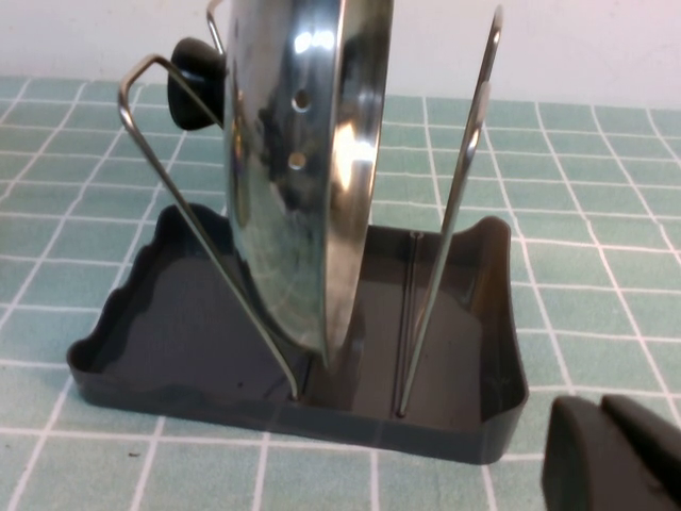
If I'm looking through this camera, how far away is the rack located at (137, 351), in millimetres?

About 349 millimetres.

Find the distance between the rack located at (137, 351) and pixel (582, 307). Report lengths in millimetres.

It comes to 271 millimetres.

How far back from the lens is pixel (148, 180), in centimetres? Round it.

The depth is 48 centimetres.

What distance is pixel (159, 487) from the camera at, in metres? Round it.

It's roughly 0.29 metres from the lens.

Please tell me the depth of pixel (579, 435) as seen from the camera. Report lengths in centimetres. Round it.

Approximately 10 centimetres.

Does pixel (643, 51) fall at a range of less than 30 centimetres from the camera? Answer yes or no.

no

